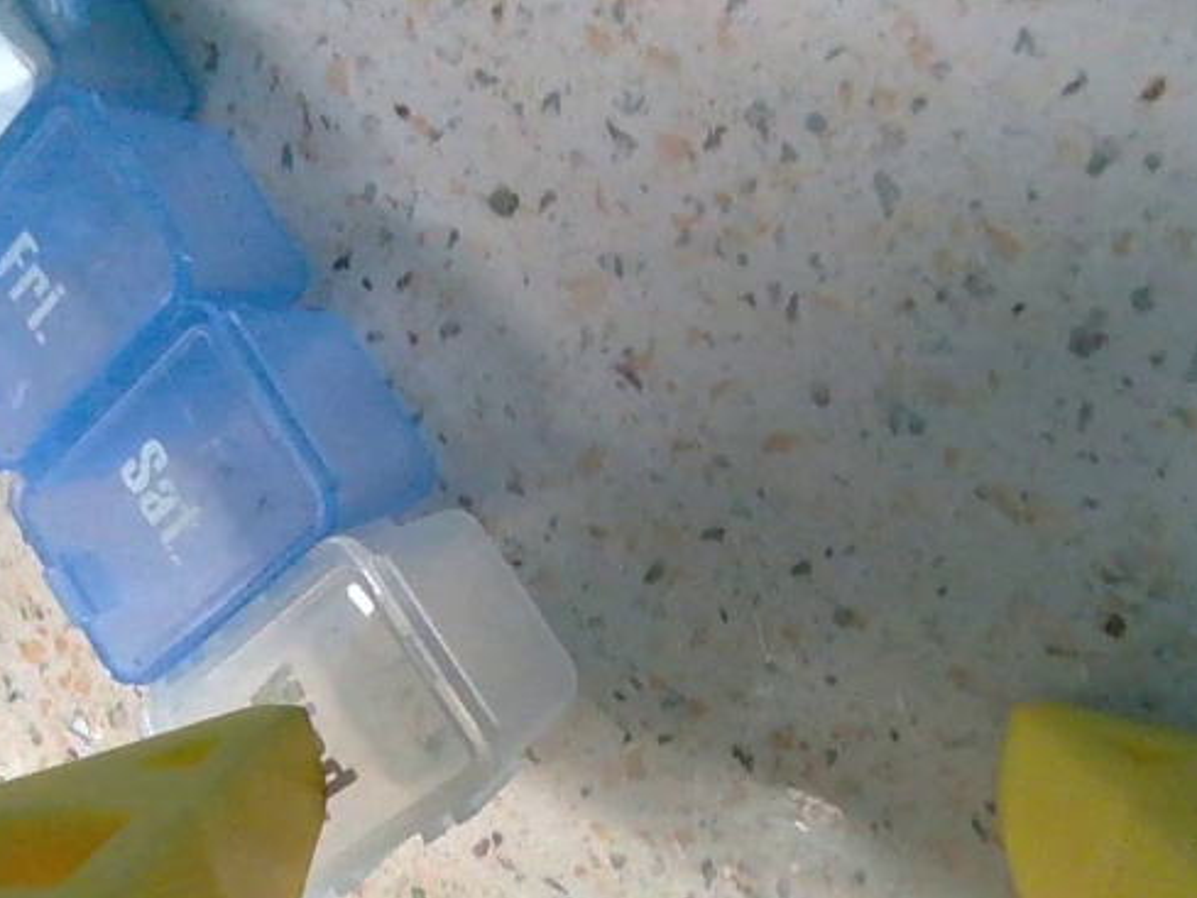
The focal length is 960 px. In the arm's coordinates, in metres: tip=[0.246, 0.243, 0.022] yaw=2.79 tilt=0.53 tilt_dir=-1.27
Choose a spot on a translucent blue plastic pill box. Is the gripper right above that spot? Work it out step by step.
Translucent blue plastic pill box: at (150, 414)
Where the gripper would land: (696, 706)
Offset right in the picture: about -0.054 m
Offset up in the picture: about 0.034 m
Picture right, in the arm's axes = (cos(yaw), sin(yaw)) = (cos(2.79), sin(2.79)) = (-0.939, 0.344)
Picture up, in the arm's axes = (-sin(yaw), cos(yaw)) = (-0.344, -0.939)
Move = offset right * picture right + offset up * picture up = -0.054 * (-0.939, 0.344) + 0.034 * (-0.344, -0.939) = (0.039, -0.051) m
New position = tip + move = (0.246, 0.243) + (0.039, -0.051) = (0.285, 0.192) m
Length of the move = sqrt(0.039^2 + (-0.051)^2) = 0.064 m
Lined up (within 0.02 m)? 0.064 >= 0.02, so no
